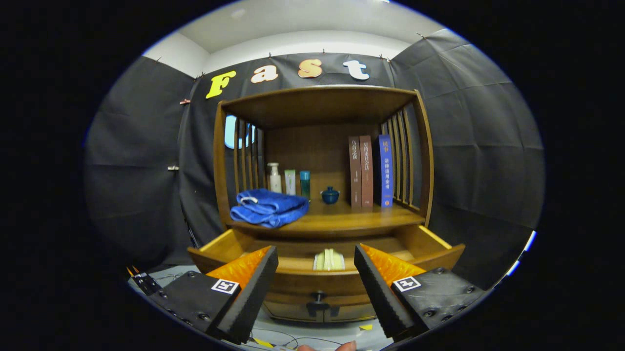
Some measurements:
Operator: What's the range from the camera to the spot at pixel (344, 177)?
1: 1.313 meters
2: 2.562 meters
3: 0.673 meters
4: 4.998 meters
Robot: 3
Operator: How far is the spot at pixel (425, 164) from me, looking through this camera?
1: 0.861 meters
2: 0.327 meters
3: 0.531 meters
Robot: 2
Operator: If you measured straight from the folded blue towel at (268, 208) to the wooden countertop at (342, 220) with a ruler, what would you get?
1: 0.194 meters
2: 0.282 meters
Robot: 1
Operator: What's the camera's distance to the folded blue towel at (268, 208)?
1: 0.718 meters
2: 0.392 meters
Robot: 2
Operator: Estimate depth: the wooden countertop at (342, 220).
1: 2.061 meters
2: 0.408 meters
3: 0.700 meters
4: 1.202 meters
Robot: 2
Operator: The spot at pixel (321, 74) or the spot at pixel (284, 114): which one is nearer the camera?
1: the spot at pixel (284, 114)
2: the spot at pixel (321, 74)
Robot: 1
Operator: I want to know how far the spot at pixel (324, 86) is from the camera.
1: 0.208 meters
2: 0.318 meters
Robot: 2
